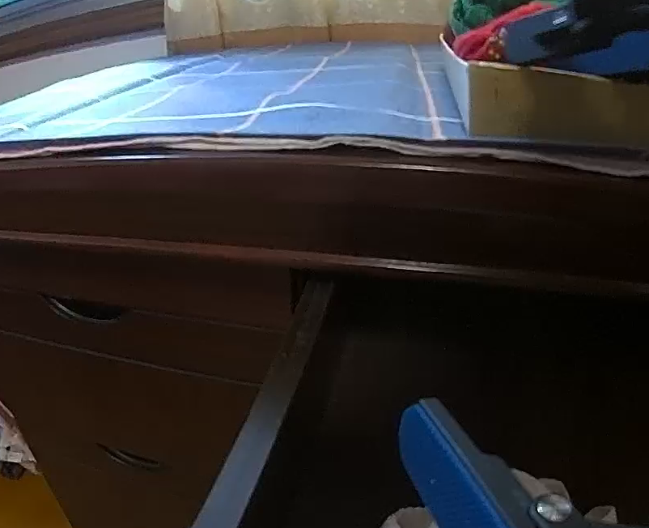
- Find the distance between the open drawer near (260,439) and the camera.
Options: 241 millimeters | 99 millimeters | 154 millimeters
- 154 millimeters
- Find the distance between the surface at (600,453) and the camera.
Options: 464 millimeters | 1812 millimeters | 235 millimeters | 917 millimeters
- 235 millimeters
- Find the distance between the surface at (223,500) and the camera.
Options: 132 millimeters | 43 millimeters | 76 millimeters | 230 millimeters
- 132 millimeters
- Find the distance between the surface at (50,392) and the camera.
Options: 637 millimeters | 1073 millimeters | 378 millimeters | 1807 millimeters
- 378 millimeters
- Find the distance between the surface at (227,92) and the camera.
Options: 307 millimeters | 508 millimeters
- 307 millimeters
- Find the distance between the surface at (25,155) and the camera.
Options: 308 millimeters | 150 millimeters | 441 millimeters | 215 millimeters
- 215 millimeters
